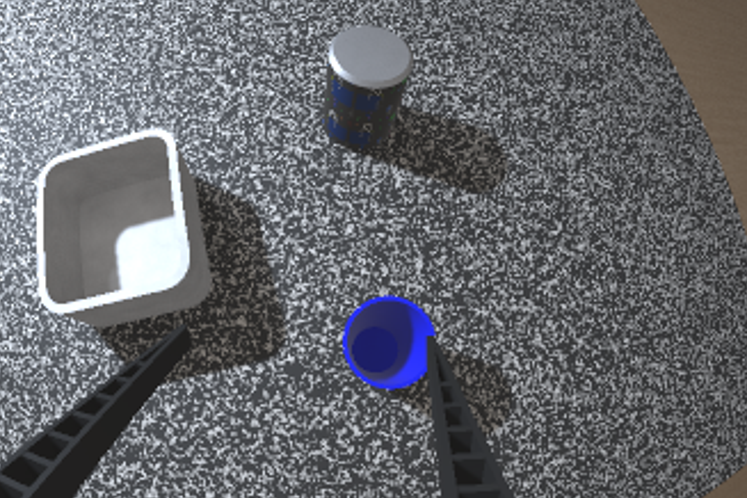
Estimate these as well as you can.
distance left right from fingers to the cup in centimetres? Right by 2.2 centimeters.
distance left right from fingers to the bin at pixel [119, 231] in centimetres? Left by 23.4 centimeters.
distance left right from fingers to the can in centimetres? Right by 0.4 centimeters.
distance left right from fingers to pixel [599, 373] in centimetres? Right by 24.2 centimeters.
